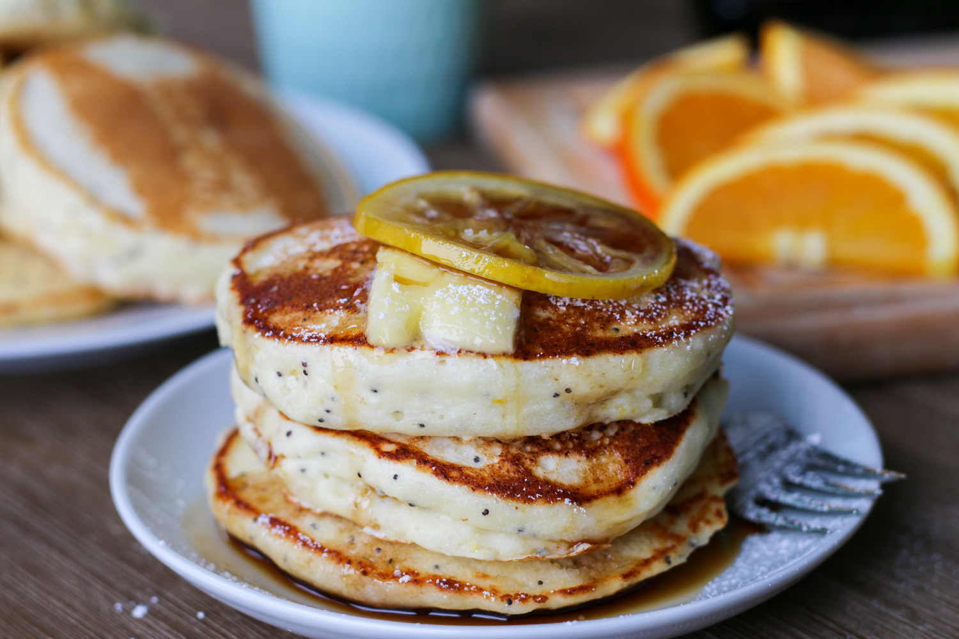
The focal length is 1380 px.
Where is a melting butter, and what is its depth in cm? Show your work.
Location: (437, 308)
Edge pixels: (370, 292), (516, 324)
Span in pixels = sqrt((516 - 370)^2 + (324 - 292)^2) = 149 px
True span ≈ 2.7 cm
Distance from the camera = focal length * true span / span in pixels = 1380 * 2.7 / 149 = 25.0 cm
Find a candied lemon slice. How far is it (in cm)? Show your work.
Location: (520, 235)
Edge pixels: (362, 203), (672, 264)
Span in pixels = sqrt((672 - 362)^2 + (264 - 203)^2) = 316 px
True span ≈ 6.1 cm
Distance from the camera = focal length * true span / span in pixels = 1380 * 6.1 / 316 = 26.6 cm
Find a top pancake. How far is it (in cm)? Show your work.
Location: (462, 387)
Edge pixels: (220, 330), (715, 364)
Span in pixels = sqrt((715 - 220)^2 + (364 - 330)^2) = 496 px
True span ≈ 9.2 cm
Distance from the camera = focal length * true span / span in pixels = 1380 * 9.2 / 496 = 25.6 cm
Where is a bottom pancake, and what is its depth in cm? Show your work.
Location: (445, 575)
Edge pixels: (226, 529), (702, 544)
Span in pixels = sqrt((702 - 226)^2 + (544 - 529)^2) = 476 px
True span ≈ 9.1 cm
Distance from the camera = focal length * true span / span in pixels = 1380 * 9.1 / 476 = 26.4 cm
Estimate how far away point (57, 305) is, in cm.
37.7
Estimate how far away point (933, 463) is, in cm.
33.5
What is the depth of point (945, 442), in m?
0.344
